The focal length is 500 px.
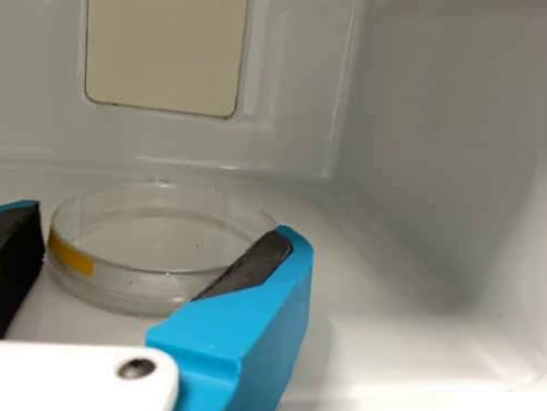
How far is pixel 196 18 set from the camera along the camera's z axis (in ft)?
1.036

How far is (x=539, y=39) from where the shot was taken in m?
0.182

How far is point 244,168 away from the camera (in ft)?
1.155

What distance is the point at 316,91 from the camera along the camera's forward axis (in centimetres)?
34.0

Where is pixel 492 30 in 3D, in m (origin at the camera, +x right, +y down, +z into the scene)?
(0.093, -0.074, 0.209)

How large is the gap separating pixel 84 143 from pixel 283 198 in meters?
0.137

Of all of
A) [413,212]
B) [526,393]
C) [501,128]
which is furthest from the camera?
[413,212]

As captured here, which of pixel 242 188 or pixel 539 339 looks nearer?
pixel 539 339

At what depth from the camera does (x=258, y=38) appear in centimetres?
32.4

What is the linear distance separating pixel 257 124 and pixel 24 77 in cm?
14.8

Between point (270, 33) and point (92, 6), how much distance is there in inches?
4.28

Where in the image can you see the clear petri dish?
[160,245]

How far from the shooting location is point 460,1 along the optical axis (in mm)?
233

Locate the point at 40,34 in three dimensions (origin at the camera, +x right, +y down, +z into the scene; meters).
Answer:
(-0.141, -0.104, 0.311)

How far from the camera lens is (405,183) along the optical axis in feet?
0.899

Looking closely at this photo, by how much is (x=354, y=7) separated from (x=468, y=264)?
191 millimetres

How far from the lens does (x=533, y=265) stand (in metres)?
0.180

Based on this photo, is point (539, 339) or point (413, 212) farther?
point (413, 212)
